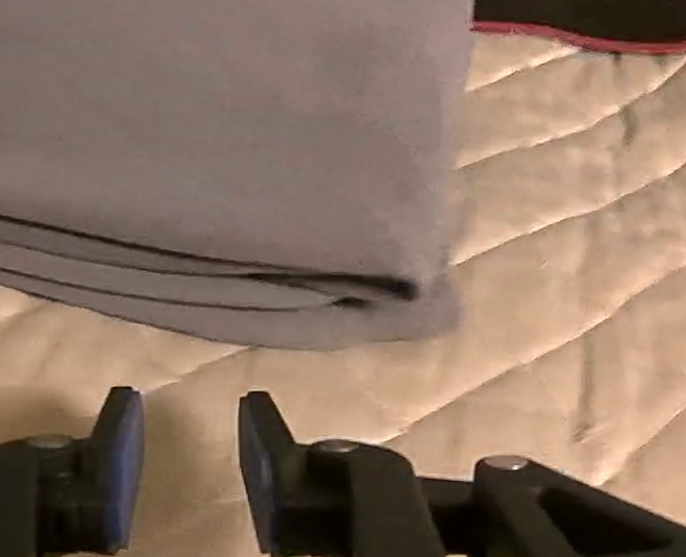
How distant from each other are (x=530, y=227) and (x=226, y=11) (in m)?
0.137

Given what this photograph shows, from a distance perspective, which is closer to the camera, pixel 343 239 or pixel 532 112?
pixel 343 239

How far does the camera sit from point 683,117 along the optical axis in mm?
348

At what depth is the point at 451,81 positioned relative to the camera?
0.255 meters

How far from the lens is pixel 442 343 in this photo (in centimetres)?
23.4

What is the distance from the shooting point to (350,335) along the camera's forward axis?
221 millimetres

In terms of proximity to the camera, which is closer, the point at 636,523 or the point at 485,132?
the point at 636,523

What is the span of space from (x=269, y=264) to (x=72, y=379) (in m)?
0.063

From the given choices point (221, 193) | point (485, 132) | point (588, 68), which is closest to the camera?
point (221, 193)

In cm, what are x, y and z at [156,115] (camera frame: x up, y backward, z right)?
(5.0, -23.0, -5.7)

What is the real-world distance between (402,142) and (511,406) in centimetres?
8.4

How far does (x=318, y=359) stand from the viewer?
0.220m

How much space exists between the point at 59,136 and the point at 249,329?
8.2 cm

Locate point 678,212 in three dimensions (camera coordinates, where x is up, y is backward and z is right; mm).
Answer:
(25, -302, 141)

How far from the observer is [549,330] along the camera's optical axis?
0.246m

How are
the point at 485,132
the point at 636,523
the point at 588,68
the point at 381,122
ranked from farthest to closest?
1. the point at 588,68
2. the point at 485,132
3. the point at 381,122
4. the point at 636,523

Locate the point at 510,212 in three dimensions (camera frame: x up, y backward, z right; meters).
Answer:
(0.024, -0.288, 0.064)

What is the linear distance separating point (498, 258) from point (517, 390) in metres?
0.059

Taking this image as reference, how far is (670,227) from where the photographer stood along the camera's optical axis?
29.5cm

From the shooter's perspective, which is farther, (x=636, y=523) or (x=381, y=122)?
(x=381, y=122)

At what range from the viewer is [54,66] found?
240 mm

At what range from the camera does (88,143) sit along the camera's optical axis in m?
0.218

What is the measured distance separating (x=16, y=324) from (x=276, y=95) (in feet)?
0.355
